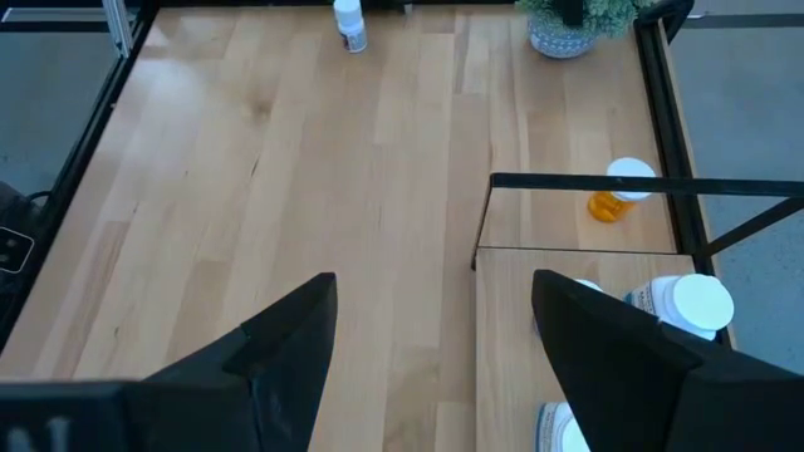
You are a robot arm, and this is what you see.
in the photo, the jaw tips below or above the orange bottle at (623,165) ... below
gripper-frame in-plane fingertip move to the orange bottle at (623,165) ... right by 20.7cm, down by 2.9cm
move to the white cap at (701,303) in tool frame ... right by 19.5cm, down by 9.1cm, forward by 14.4cm
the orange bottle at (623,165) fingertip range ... 36.1cm
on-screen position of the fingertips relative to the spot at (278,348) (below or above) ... above
